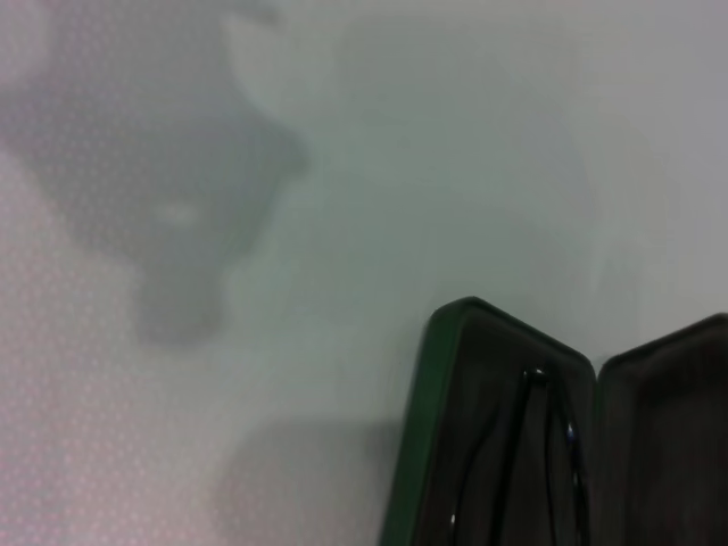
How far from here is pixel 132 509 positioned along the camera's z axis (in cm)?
14.4

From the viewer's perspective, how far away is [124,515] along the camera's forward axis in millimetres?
143

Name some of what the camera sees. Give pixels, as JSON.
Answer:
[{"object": "black glasses", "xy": [511, 454]}]

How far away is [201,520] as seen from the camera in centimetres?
15.0

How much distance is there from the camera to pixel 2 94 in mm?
148

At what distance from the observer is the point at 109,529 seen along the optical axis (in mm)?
141

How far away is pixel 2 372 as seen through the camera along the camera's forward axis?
5.42 inches

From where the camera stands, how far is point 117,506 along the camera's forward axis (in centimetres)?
14.3

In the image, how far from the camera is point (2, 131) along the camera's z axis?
14.7 cm
